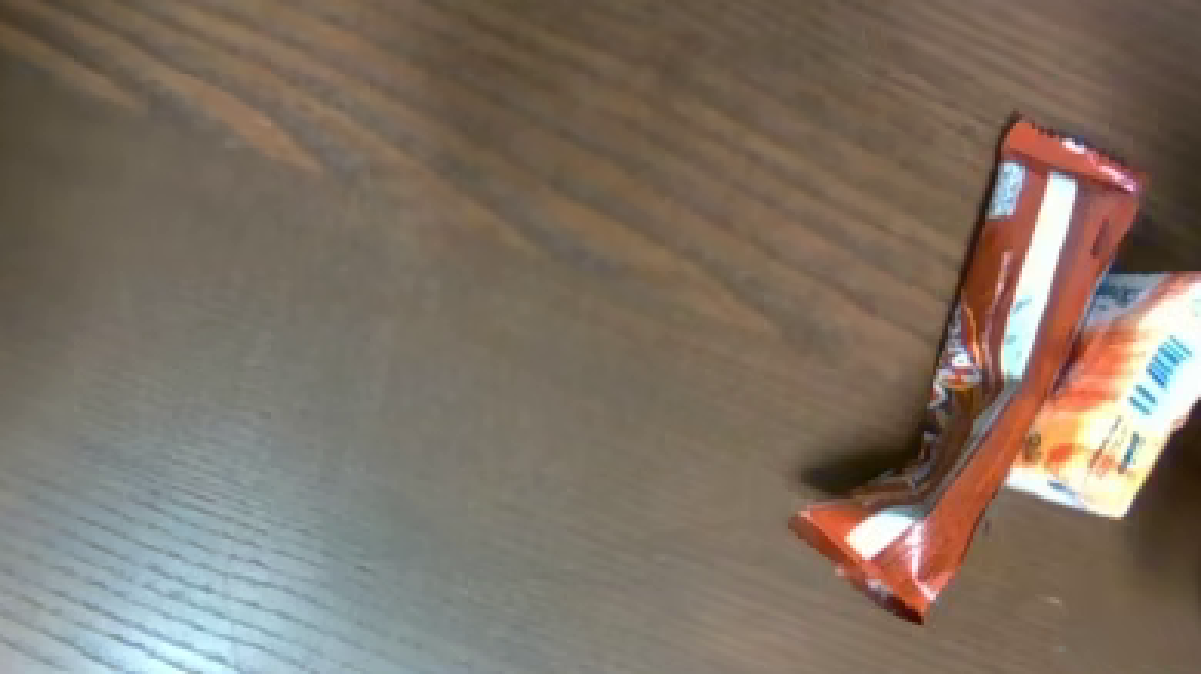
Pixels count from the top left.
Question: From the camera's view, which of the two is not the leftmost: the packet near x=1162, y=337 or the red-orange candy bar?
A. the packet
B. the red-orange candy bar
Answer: A.

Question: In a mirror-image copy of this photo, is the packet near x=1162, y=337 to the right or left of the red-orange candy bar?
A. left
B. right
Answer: A.

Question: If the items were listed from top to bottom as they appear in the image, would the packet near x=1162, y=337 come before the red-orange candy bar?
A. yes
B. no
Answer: A.

